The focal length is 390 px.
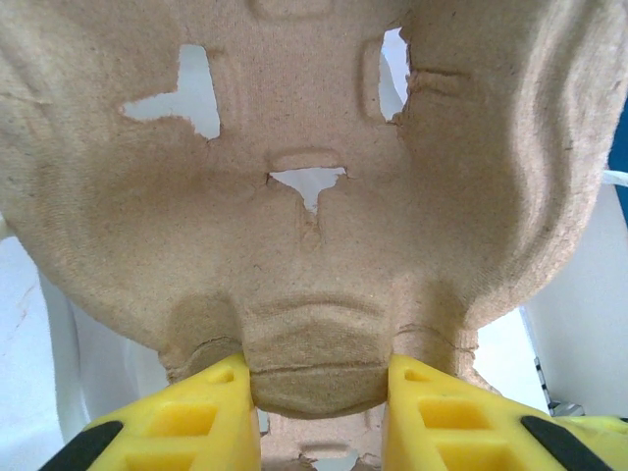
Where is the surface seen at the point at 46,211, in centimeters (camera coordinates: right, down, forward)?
(-4.8, -0.4, 6.8)

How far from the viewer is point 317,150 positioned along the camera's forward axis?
0.095 meters

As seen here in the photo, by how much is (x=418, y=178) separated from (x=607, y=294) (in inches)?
22.26

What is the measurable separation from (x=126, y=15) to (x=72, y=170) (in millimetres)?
29

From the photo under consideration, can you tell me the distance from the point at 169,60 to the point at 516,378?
0.588 m

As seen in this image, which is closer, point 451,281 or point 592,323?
point 451,281

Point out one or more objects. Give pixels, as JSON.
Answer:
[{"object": "brown moulded-pulp cup carrier", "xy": [294, 197]}]

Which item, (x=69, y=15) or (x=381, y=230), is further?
(x=381, y=230)

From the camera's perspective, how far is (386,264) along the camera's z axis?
85mm

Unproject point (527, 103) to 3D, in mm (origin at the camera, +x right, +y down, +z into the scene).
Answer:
(35, -22, 63)

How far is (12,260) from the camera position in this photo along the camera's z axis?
0.997 feet

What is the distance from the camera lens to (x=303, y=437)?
0.347 ft

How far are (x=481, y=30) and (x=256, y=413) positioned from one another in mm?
82

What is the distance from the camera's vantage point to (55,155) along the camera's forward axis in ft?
0.214

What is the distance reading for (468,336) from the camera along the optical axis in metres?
0.084

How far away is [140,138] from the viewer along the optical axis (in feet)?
0.253

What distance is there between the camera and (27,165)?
0.210 feet

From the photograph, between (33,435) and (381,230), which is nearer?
(381,230)
